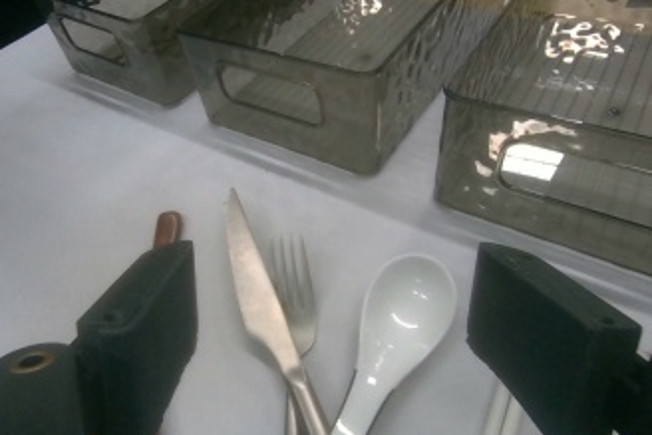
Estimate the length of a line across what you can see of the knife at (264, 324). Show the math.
Real span ≈ 1.8 cm
Edges: (249, 330), (283, 317)
Apparent span = sqrt((283 - 249)^2 + (330 - 317)^2) = 36 px
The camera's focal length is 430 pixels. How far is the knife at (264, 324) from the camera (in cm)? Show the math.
Depth = focal length * real span / apparent span = 430 * 1.8 / 36 = 21.5 cm
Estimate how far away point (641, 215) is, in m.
0.232
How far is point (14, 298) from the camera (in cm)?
26.3
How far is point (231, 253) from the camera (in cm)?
23.9
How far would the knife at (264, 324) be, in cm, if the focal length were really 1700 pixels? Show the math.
Depth = focal length * real span / apparent span = 1700 * 1.8 / 36 = 85.0 cm
